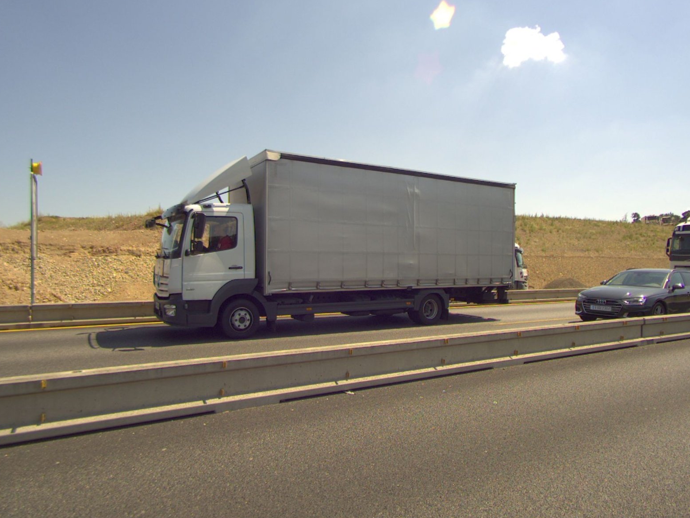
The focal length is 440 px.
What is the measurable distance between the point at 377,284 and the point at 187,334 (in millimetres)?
4180

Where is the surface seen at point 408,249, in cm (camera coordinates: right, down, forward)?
(149, -22, 1032)

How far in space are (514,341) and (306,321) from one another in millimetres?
5006

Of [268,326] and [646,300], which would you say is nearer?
[268,326]

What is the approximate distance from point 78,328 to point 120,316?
1180mm

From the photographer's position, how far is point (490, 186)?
38.7 feet

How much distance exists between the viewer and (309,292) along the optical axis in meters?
9.71

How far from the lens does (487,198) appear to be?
1174 cm

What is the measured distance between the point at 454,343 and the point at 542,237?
78.9 metres

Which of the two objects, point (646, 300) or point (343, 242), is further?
point (646, 300)

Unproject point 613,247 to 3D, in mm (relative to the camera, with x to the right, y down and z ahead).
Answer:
(46432, -1931, 77174)

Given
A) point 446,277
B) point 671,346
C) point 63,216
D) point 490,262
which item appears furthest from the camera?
point 63,216

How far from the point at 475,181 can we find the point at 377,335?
5.06 m

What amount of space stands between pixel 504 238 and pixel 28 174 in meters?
12.5

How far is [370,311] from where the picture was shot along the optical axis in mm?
12448

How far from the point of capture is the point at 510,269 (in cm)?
1220

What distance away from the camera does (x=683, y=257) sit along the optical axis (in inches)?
858

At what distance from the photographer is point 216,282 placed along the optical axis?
317 inches

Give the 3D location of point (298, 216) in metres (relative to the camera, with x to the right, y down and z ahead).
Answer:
(-0.95, -0.83, 8.78)

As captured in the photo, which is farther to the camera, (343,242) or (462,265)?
(462,265)

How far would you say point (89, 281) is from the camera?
31.0 metres

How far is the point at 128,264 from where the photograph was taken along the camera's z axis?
112 feet

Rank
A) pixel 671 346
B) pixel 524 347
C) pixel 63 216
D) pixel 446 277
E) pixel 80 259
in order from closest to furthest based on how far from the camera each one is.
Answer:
pixel 524 347 < pixel 671 346 < pixel 446 277 < pixel 80 259 < pixel 63 216
